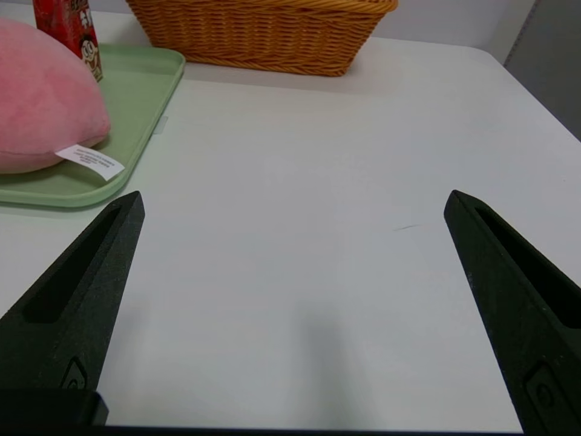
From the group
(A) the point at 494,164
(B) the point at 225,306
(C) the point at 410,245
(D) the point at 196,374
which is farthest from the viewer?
(A) the point at 494,164

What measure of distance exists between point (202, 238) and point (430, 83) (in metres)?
0.355

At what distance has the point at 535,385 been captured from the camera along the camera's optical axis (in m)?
0.079

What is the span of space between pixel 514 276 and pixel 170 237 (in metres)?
0.199

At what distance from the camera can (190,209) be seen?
0.264m

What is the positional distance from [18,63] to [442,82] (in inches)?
16.94

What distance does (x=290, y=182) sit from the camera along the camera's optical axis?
29.9 cm

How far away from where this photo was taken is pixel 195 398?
0.173 metres

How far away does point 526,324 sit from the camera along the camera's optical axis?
0.269 feet

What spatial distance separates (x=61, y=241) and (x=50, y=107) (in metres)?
0.086

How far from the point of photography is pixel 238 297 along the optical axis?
21.6 cm

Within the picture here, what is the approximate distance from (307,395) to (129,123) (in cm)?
26.7

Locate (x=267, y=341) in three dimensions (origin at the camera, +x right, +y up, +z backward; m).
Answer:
(-0.012, -0.063, -0.199)

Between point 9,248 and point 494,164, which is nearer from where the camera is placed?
point 9,248

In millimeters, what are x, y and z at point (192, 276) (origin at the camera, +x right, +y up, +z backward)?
(-57, -34, -223)

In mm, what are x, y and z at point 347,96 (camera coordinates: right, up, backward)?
(58, 128, -420)

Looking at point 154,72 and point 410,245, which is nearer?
point 410,245

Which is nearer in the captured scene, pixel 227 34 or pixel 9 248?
pixel 9 248

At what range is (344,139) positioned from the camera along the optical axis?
0.354 meters

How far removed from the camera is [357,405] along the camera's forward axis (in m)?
0.182

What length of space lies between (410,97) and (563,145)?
0.149m

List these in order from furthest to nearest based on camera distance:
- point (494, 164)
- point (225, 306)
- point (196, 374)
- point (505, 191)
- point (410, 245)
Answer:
point (494, 164), point (505, 191), point (410, 245), point (225, 306), point (196, 374)

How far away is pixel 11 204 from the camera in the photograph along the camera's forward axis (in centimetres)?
24.5
